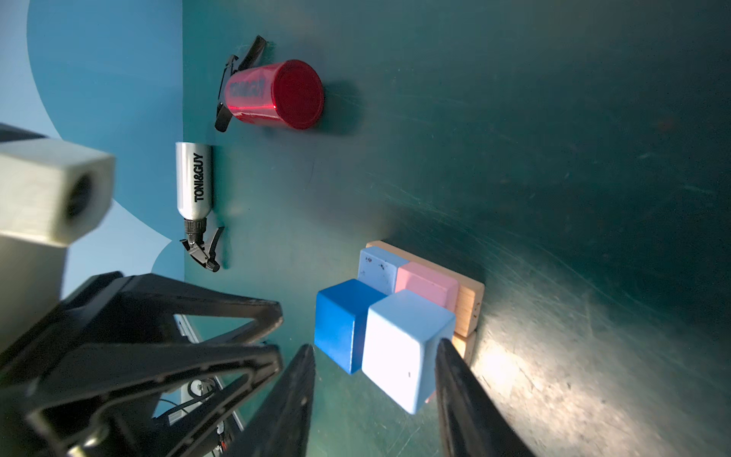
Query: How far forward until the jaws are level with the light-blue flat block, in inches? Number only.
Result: 2.2
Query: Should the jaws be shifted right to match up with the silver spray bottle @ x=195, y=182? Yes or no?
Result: no
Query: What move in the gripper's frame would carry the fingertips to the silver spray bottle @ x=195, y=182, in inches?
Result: left by 10.3 / down by 2.2 / forward by 12.2
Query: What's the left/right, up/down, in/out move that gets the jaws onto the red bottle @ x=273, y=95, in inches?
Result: left by 2.6 / up by 2.9 / forward by 5.6
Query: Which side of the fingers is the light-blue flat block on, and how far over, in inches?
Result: right by 0.3
